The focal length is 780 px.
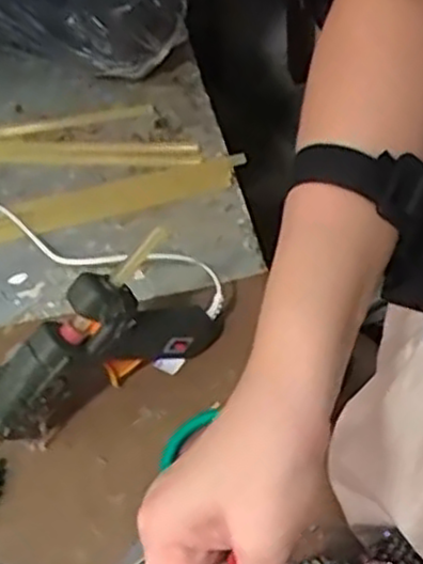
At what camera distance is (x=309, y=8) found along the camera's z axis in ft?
5.576

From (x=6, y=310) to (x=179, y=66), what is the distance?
37.6 centimetres

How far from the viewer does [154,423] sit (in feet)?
2.224

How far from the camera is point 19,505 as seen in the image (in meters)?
0.641

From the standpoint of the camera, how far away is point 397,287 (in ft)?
1.311

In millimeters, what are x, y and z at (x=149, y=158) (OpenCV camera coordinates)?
(-66, -134, 881)

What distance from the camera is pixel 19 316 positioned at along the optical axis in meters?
0.774

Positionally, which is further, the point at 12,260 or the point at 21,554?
the point at 12,260

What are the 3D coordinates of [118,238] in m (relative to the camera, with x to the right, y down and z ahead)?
(-0.095, -0.044, 0.830)

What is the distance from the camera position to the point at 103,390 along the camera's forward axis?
70.8cm

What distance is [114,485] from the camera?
0.639 metres

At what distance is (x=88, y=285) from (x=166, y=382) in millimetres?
146

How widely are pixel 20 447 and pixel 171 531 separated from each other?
389 mm

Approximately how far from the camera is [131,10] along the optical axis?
870mm

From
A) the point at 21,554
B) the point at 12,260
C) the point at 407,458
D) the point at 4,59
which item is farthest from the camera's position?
the point at 4,59

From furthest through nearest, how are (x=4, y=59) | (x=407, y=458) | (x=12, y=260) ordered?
(x=4, y=59) > (x=12, y=260) > (x=407, y=458)

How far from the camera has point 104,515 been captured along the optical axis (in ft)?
2.045

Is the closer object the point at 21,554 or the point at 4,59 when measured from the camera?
the point at 21,554

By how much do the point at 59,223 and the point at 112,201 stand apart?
0.197ft

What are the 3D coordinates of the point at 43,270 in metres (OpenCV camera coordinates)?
(-0.164, -0.010, 0.802)

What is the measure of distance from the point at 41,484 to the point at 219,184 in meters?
0.369

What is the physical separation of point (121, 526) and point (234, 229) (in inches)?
12.76
